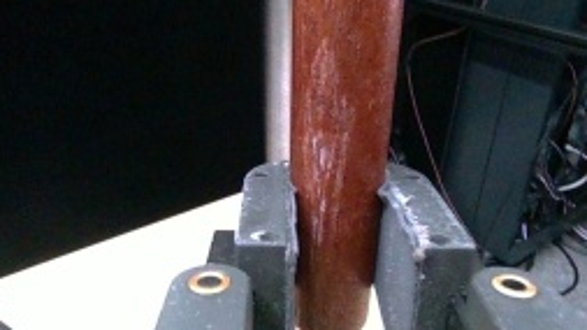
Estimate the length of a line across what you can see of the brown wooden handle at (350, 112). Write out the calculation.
Real size ≈ 1.7 cm
Endpoints: (293, 111), (391, 113)
Apparent size = √((391 - 293)² + (113 - 111)²) = 98 px
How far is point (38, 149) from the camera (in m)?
1.070
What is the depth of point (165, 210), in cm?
133.2
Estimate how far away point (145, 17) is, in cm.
108.5
